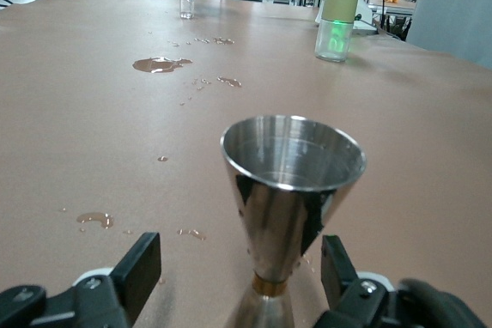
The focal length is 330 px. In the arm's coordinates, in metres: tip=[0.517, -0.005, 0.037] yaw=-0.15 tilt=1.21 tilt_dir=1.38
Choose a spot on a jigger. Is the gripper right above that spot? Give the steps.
Jigger: at (294, 166)
Spot straight below the gripper: (236, 307)
Gap right in the image ≈ 0.018 m
Gap up in the image ≈ -0.011 m (measured in the arm's xy plane; from this camera angle, the point appears above the landing spot)
Image right, in the arm's axes = (cos(yaw), sin(yaw)) = (cos(-0.15), sin(-0.15)) = (0.989, -0.149)
Image up, in the arm's axes = (-sin(yaw), cos(yaw)) = (0.149, 0.989)
Move = gap right · image right + gap up · image up = 0.018 · (0.989, -0.149) + (-0.011) · (0.149, 0.989) = (0.016, -0.014) m
New position = tip + move = (0.517, -0.005) + (0.016, -0.014) = (0.533, -0.019) m
Length of the move = √(0.016² + (-0.014)²) = 0.021 m
Lined up (within 0.02 m)? 0.021 ≥ 0.02, so no
